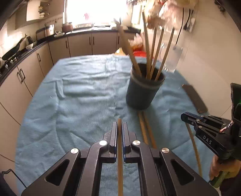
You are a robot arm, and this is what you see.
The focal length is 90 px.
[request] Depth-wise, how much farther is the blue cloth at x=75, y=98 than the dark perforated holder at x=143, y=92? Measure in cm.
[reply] 5 centimetres.
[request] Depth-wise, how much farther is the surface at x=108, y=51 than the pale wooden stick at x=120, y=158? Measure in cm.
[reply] 119 centimetres.
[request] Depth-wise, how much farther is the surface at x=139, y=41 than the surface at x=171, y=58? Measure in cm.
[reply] 61 centimetres.
